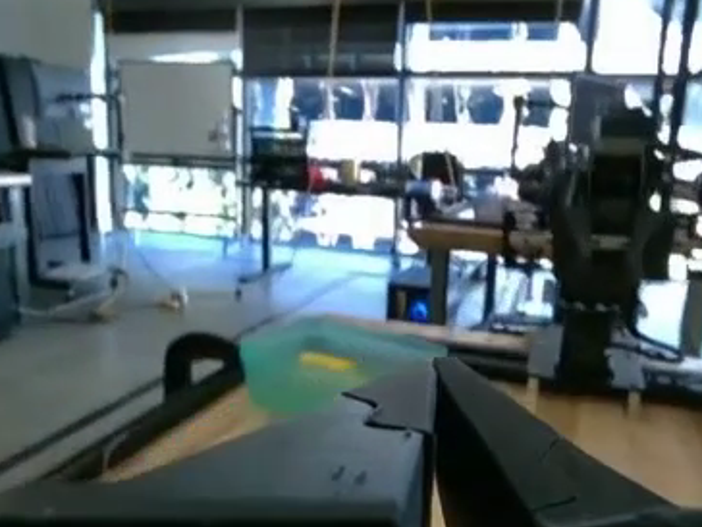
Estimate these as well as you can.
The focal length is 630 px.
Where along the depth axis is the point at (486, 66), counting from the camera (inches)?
163.1
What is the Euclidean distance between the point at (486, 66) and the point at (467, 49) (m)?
0.179
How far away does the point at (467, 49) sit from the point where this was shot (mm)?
4180
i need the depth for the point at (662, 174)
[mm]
536
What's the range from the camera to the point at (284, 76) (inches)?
181.3
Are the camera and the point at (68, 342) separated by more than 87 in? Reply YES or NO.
YES
